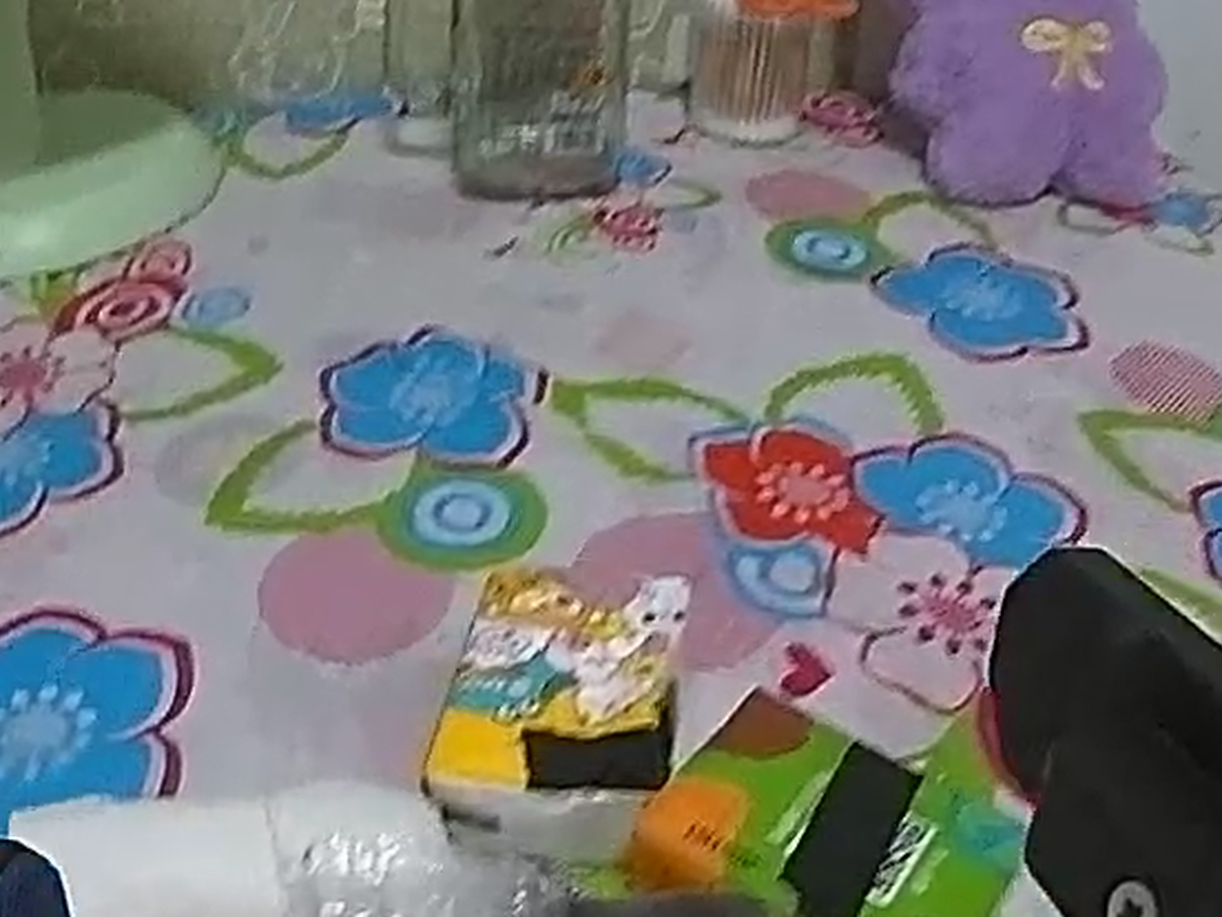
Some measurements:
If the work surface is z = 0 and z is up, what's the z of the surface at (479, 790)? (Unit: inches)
0.8

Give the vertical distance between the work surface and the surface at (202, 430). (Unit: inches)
0.0

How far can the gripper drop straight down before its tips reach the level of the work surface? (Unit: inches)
5.4

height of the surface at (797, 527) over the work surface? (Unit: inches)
0.0

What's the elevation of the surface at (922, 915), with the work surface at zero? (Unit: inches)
1.0

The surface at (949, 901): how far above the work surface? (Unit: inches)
1.0

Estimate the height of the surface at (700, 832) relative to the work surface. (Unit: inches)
1.1

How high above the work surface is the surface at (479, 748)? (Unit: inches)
0.9

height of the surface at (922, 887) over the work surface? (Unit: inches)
1.0

